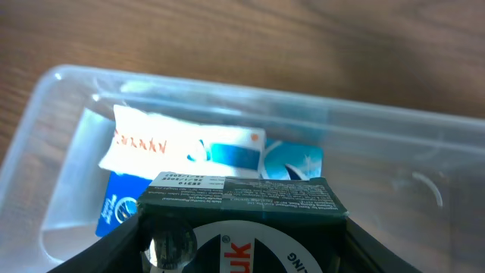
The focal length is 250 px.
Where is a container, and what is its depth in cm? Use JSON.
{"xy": [405, 170], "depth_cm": 21.5}
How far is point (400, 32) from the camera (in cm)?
24.4
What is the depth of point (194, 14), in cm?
27.4
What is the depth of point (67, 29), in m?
0.290
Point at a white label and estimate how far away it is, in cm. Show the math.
Location: (169, 179)
Opposite edges: (155, 179), (224, 182)
Size in the image = sqrt((224 - 155)^2 + (182 - 179)^2) = 69 px
Physical size ≈ 2.5 cm
Depth = focal length * physical size / size in the image = 250 * 2.5 / 69 = 9.1 cm
